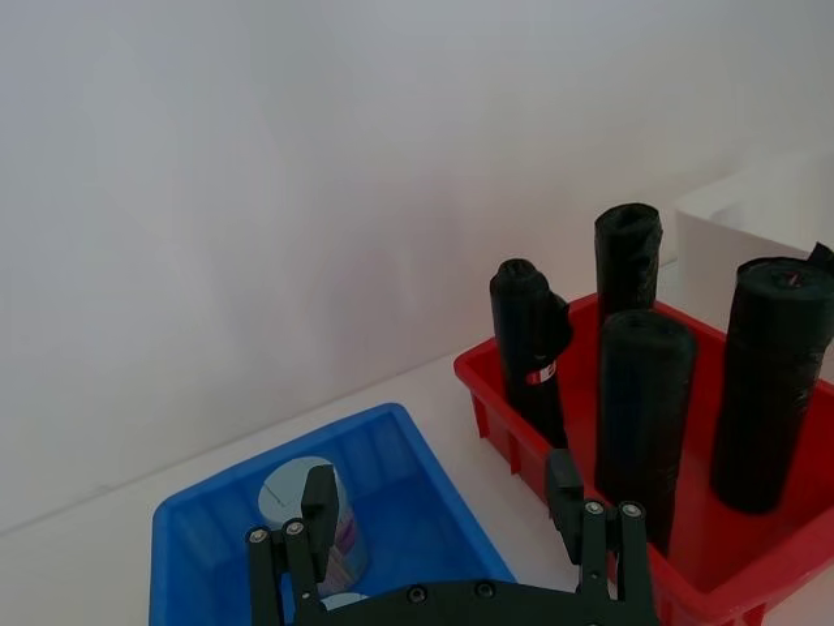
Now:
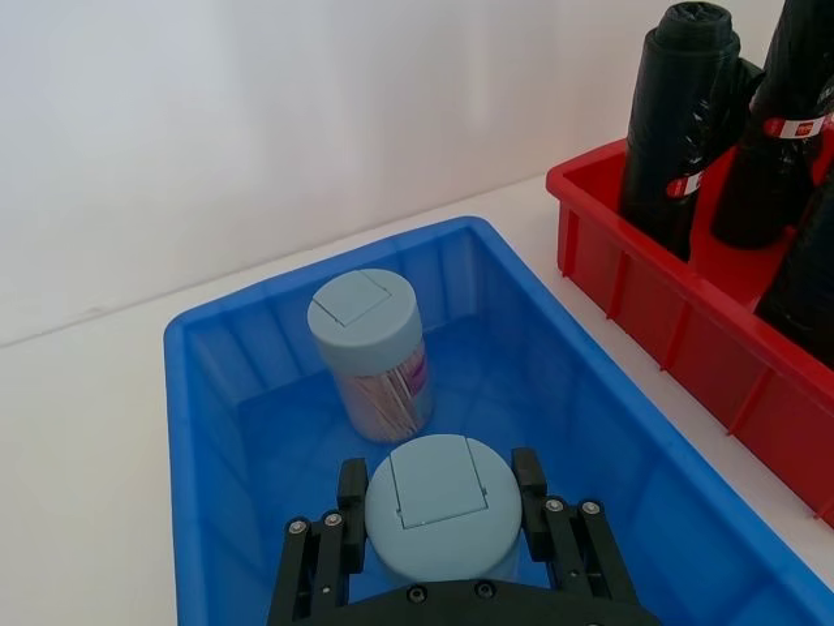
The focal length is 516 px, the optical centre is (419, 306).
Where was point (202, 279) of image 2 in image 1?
[190, 456]
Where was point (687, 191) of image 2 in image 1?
[542, 379]
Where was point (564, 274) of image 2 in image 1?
[482, 435]
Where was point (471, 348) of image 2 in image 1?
[401, 507]
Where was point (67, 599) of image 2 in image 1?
out of view
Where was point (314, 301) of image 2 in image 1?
[265, 486]
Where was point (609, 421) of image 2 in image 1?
[477, 572]
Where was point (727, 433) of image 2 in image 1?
hidden
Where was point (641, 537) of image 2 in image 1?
out of view
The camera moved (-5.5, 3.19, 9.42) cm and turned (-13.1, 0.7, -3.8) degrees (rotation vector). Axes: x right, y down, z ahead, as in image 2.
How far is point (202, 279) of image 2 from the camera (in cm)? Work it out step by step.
Same point in image 1: (190, 456)
Lens distortion: small
Corrected for the turn = (190, 456) rotated by (13.1, -0.7, 3.8) degrees = (185, 320)
Disparity in y = 320 - 279 = 41 px
Pixels from centre = 320 - 306 = 14 px
Depth = (focal length × move down - pixels from centre × move ahead) / disparity = (516 × 3.19 - 14 × 9.42) / 41 = (1646.04 - 131.88) / 41 = 1514.16 / 41 = 36.9 cm
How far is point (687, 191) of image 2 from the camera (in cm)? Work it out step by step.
Same point in image 1: (542, 379)
Lens distortion: small
Corrected for the turn = (542, 379) rotated by (13.1, -0.7, 3.8) degrees = (533, 268)
Disparity in x = 533 - 687 = -154 px
Pixels from centre = 533 - 419 = 114 px
Depth = (focal length × move right - pixels from centre × move ahead) / disparity = (516 × (-5.5) - 114 × 9.42) / (-154) = (-2838 - 1073.88) / (-154) = -3911.88 / (-154) = 25.4 cm
